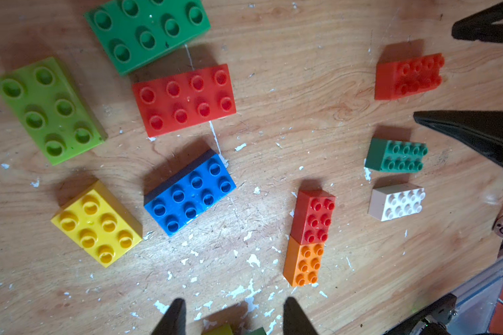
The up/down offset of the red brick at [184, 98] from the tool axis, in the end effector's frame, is 7 cm up.
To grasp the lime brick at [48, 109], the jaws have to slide left.
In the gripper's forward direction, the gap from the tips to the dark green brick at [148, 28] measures 9 cm.
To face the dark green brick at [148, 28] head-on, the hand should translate 5 cm left and 10 cm up.
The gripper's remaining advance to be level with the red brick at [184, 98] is 9 cm.
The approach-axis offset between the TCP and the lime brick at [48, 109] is 7 cm.
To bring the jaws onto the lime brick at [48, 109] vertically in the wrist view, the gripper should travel 7 cm up.
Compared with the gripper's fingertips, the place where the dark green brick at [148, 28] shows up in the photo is higher.
